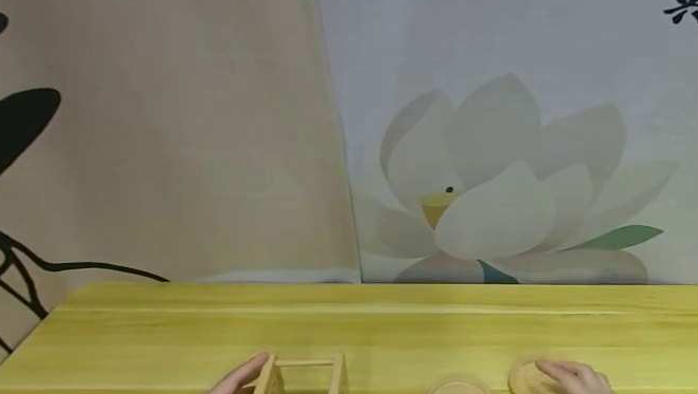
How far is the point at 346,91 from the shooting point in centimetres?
55.3

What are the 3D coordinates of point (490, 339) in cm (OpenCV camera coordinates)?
(17.3, 19.4, 59.2)

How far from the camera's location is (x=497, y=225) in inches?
25.30

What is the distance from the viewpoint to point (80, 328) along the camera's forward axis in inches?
26.53

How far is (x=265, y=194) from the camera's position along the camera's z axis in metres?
0.641

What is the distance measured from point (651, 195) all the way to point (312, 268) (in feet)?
1.507

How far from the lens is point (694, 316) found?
588 mm

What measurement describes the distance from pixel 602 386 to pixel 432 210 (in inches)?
12.03

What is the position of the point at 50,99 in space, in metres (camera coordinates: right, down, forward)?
(-0.308, -0.110, 0.609)

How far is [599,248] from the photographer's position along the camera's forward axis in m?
0.645

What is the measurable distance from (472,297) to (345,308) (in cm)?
17.1

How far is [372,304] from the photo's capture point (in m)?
0.675

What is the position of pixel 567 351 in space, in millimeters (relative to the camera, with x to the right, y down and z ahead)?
(260, 205, 558)

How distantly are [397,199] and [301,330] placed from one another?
21.8cm

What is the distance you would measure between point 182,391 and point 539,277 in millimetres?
477

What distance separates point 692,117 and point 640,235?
185 mm

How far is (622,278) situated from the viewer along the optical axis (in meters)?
0.667

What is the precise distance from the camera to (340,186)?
0.617m
